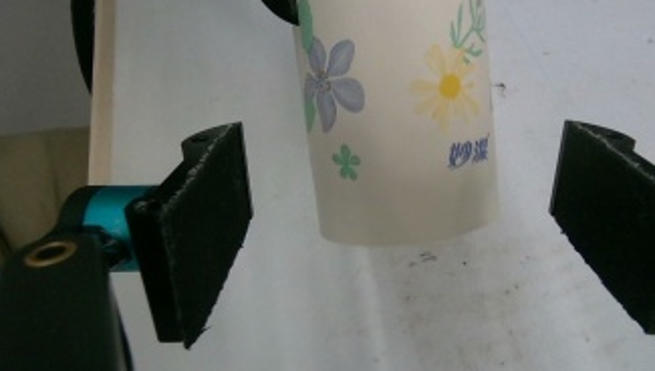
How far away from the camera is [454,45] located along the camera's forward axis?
0.101m

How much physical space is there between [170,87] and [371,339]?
0.200 metres

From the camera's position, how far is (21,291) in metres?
0.062

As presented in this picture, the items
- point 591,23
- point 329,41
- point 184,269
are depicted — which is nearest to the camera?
point 184,269

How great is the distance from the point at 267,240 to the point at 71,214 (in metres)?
0.161

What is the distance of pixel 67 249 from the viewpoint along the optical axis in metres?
0.070

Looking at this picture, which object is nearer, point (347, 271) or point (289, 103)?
point (347, 271)

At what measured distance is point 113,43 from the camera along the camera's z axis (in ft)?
1.012

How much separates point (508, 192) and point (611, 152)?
0.188 meters

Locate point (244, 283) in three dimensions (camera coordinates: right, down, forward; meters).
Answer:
(-0.042, 0.050, 0.231)

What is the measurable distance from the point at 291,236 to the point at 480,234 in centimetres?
10.8

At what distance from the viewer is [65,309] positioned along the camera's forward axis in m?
0.059

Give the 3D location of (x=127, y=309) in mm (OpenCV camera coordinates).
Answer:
(-96, 60, 223)

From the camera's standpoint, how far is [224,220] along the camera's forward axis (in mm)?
96

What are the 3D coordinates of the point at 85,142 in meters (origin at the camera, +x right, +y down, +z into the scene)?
(-0.201, -0.037, 0.383)

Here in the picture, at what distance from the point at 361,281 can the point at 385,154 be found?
0.460 feet

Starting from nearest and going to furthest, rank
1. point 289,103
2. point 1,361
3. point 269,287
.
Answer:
point 1,361, point 269,287, point 289,103

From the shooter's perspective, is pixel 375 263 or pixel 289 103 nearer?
pixel 375 263

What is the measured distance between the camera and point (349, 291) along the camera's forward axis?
23.0cm

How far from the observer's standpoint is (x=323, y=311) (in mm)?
225

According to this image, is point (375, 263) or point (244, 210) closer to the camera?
point (244, 210)

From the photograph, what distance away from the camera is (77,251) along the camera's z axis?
0.069 m

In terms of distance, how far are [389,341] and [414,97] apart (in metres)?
0.153
